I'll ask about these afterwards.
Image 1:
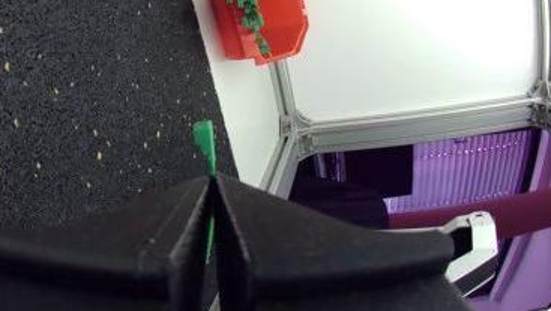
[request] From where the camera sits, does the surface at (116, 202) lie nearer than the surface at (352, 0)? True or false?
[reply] True
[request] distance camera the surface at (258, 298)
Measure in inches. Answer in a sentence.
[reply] Looking through the camera, the surface at (258, 298) is about 1.6 inches away.
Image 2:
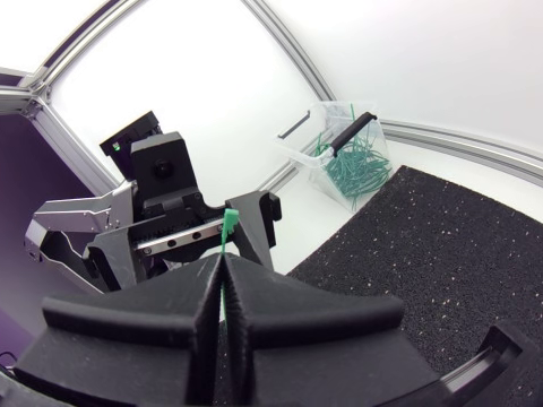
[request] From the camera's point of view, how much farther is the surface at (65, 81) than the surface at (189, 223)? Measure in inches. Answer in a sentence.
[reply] From the camera, the surface at (65, 81) is more distant than the surface at (189, 223) by 13.5 inches.
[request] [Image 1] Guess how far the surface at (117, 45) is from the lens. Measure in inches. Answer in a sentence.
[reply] Relative to the camera, the surface at (117, 45) sits at a depth of 10.9 inches.
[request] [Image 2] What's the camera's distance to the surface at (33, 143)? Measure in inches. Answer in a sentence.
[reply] Measured from the camera, the surface at (33, 143) is 49.5 inches away.
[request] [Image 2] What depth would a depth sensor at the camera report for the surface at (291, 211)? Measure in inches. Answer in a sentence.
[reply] The photo places the surface at (291, 211) at a depth of 27.7 inches.
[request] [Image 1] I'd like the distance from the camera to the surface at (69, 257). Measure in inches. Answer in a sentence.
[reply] The distance between the lens and the surface at (69, 257) is 1.4 inches.
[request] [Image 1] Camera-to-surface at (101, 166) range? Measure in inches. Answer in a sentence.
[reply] The surface at (101, 166) lies at roughly 10.2 inches from the camera.
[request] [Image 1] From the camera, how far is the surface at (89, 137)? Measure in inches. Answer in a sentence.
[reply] The depth at the surface at (89, 137) is 9.6 inches.
